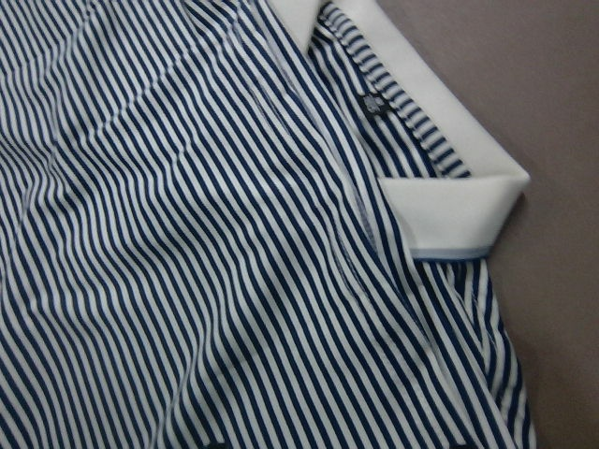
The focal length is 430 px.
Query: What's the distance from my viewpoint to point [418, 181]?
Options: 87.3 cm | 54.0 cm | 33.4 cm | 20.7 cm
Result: 20.7 cm
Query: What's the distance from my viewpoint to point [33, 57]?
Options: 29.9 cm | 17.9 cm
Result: 29.9 cm
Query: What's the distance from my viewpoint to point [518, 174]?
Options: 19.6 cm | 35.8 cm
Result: 19.6 cm
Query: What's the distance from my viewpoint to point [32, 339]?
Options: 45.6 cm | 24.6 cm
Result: 24.6 cm
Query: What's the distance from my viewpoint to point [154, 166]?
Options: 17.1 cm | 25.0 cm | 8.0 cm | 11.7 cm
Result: 25.0 cm
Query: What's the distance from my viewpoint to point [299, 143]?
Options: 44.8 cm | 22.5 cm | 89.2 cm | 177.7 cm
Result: 22.5 cm
